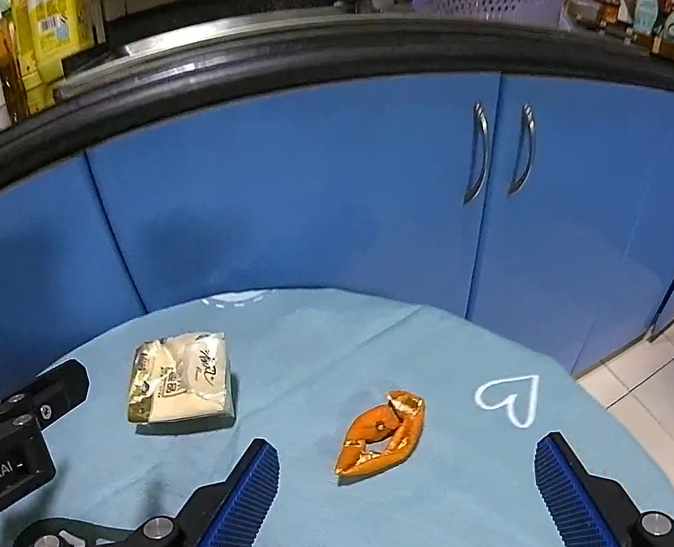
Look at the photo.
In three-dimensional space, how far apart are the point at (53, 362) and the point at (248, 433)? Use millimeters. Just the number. 240
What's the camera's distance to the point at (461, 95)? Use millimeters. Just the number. 361
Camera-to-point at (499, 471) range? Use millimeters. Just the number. 210
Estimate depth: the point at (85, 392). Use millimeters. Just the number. 152
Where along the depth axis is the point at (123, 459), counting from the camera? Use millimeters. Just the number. 237
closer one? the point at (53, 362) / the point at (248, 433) point at (248, 433)
